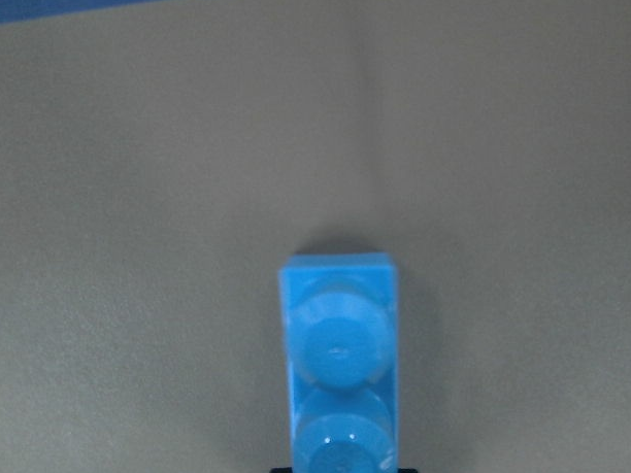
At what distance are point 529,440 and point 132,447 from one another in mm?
137

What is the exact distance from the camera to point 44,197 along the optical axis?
15.6 cm

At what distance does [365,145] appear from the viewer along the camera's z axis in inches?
5.78

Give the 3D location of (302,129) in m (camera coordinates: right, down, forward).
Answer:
(-0.004, -0.033, 0.147)

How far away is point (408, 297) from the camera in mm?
154

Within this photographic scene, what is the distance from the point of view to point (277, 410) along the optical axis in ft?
0.54

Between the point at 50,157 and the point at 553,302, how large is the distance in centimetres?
16.7

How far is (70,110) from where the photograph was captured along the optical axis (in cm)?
15.1

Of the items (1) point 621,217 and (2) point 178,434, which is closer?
(1) point 621,217

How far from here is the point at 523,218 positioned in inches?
5.80

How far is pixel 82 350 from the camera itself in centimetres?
16.4

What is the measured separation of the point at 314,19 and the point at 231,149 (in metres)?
0.05

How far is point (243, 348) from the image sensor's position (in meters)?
0.16

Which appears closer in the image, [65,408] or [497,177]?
[497,177]

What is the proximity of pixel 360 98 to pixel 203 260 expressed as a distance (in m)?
0.07

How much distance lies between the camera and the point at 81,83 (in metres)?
0.15

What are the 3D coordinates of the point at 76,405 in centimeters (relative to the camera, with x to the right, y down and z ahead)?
(-8.4, 6.0, 16.8)

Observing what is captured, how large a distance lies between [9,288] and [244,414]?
9.1cm

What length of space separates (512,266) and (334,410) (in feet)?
0.24

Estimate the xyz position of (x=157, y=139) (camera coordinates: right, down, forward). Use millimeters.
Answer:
(-50, -31, 151)
